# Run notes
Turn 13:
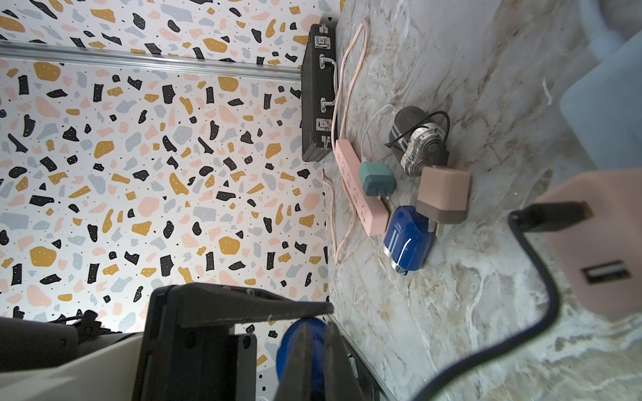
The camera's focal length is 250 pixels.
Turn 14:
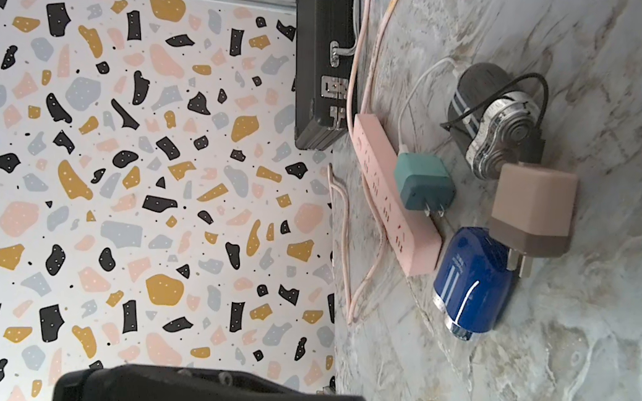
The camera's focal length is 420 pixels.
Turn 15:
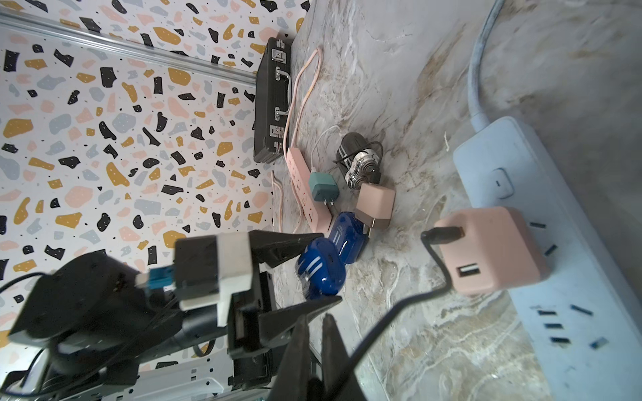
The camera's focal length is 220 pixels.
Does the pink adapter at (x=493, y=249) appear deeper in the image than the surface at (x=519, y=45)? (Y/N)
N
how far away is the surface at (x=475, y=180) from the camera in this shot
Depth: 15.9 cm.
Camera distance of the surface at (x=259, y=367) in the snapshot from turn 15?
It's 44.9 cm away.
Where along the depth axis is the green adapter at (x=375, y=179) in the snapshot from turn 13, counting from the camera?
Looks like 33.6 cm.
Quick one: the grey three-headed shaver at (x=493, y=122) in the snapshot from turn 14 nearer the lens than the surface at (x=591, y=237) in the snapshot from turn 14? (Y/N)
N
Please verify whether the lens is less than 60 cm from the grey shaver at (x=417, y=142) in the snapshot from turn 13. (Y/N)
Y
